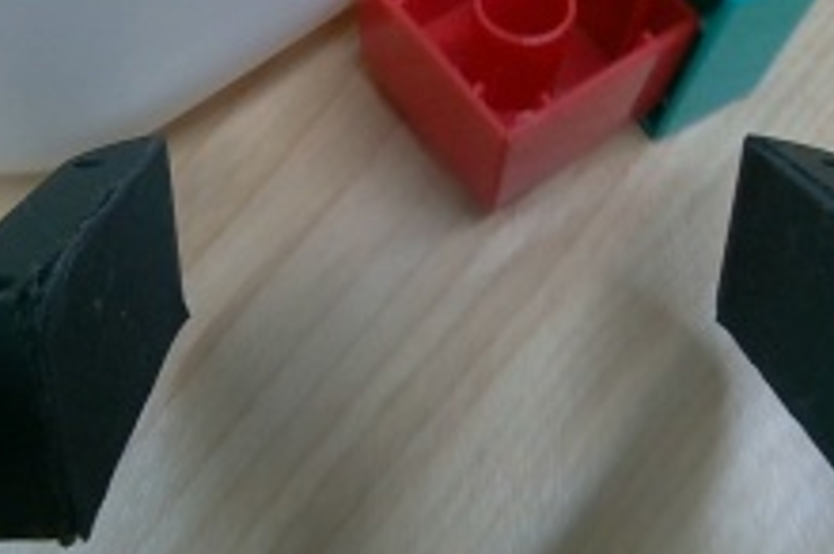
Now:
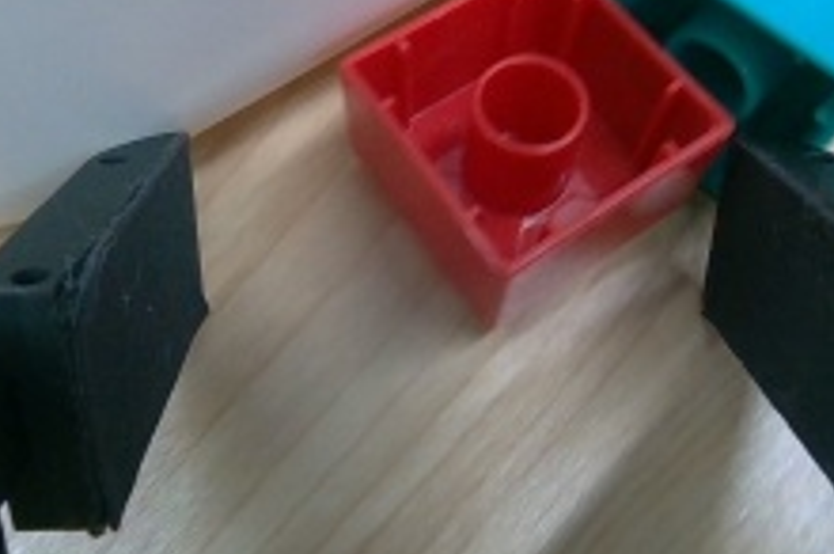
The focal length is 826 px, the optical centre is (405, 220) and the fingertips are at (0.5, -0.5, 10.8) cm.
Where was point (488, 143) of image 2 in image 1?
[488, 34]
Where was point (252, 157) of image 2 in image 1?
[274, 90]
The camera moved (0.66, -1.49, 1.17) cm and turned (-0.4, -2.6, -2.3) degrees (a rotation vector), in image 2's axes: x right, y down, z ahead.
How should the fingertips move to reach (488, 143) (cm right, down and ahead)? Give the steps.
Same point in image 1: (488, 34)
Lens distortion: small
Corrected for the turn = (488, 34) rotated by (0.4, 2.6, 2.3) degrees = (534, 31)
Disparity in y = 31 − 143 = -112 px
Pixels from centre = 31 − 220 = -189 px
Depth = (focal length × move down − pixels from centre × move ahead) ÷ disparity = (826 × (-1.49) − (-189) × 1.17) ÷ (-112) = (-1230.74 − (-221.13)) ÷ (-112) = -1009.61 ÷ (-112) = 9.0 cm
Right of the camera = (x − centre x) × depth ÷ focal length = (488 − 405) × 9.0 ÷ 826 = 0.9 cm
Down from the camera = (y − centre y) × depth ÷ focal length = (143 − 220) × 9.0 ÷ 826 = -0.8 cm
Offset = (right, down, depth) − fingertips = (0.9, -0.8, 9.0) − (0.5, -0.5, 10.8) = (0.4, -0.3, -1.8) cm
Would closing now pinch that exact spot? yes
